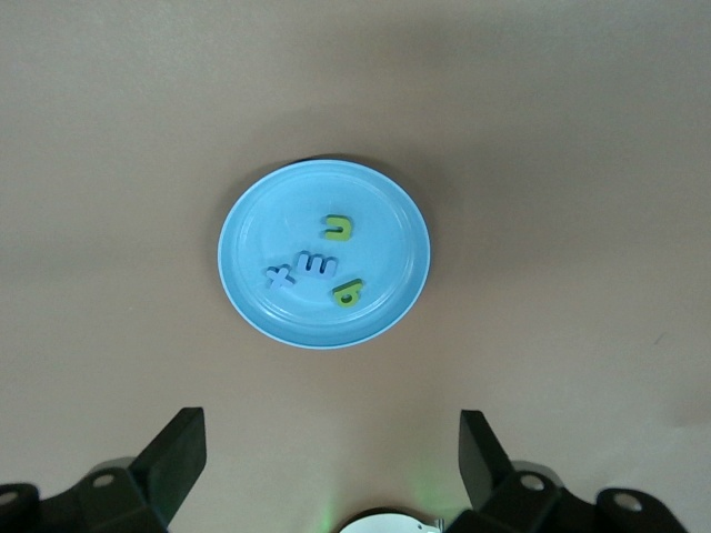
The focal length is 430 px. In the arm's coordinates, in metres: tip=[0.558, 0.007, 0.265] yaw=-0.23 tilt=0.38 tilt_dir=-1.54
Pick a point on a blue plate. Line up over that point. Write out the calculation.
Blue plate: pixel (324, 244)
Where the gripper would land: (317, 211)
Gap right in the picture ≈ 0.005 m
Gap up in the picture ≈ -0.035 m
Picture right, in the arm's axes = (cos(yaw), sin(yaw)) = (cos(-0.23), sin(-0.23)) = (0.974, -0.228)
Picture up, in the arm's axes = (-sin(yaw), cos(yaw)) = (0.228, 0.974)
Move = gap right × picture right + gap up × picture up = 0.005 × (0.974, -0.228) + (-0.035) × (0.228, 0.974) = (-0.003, -0.035) m
Goal = tip + move = (0.558, 0.007) + (-0.003, -0.035) = (0.555, -0.028) m
Distance to move = √((-0.003)² + (-0.035)²) = 0.035 m
Already lined up (within 0.02 m)? 0.035 ≥ 0.02, so no
